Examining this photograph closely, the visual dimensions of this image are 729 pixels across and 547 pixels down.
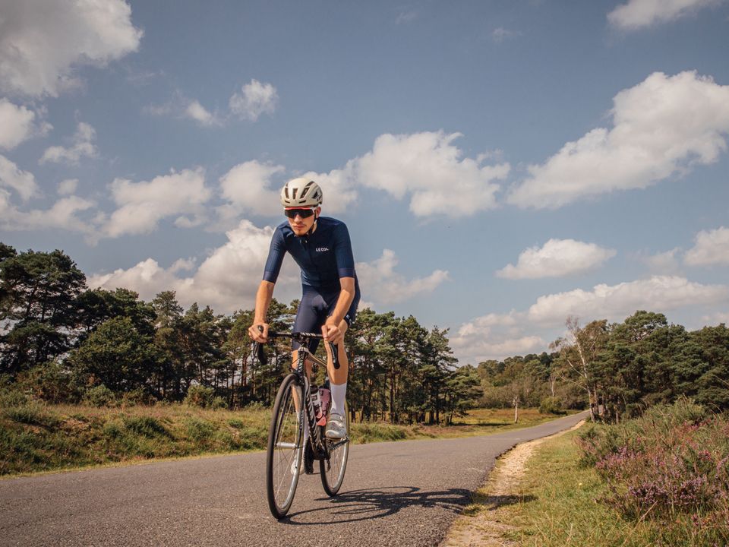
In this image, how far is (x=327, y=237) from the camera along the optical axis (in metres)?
4.79

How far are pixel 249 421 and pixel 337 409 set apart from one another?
15.6 m

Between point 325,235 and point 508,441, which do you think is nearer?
point 325,235

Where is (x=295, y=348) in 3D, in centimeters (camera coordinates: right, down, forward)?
(-74, 82, 481)

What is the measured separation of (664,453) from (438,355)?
67.6 m

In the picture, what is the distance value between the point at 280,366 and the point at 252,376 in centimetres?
375

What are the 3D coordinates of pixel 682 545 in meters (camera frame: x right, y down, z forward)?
(2.29, 1.96, 2.88)

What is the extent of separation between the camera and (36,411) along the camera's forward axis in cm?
1312

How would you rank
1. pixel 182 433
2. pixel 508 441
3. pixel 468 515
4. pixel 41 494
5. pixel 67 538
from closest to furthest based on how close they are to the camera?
pixel 67 538, pixel 468 515, pixel 41 494, pixel 182 433, pixel 508 441

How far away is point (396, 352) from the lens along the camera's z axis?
6170cm

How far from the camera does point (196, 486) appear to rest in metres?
5.63

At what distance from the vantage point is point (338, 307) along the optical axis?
442cm

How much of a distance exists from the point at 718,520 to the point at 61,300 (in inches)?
2589

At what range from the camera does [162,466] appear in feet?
26.9

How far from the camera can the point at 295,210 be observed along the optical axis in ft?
15.0

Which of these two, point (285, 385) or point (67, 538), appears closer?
point (67, 538)

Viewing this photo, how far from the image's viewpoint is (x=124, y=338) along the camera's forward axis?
52.5 m

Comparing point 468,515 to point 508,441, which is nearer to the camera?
point 468,515

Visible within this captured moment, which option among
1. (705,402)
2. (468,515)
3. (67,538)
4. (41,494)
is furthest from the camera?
(705,402)

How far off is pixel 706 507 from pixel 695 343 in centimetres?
6710

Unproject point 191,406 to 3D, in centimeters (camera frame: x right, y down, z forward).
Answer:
(-872, 683, 2303)

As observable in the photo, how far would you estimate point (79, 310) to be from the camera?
58.7m

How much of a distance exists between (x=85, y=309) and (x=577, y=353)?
70.4m
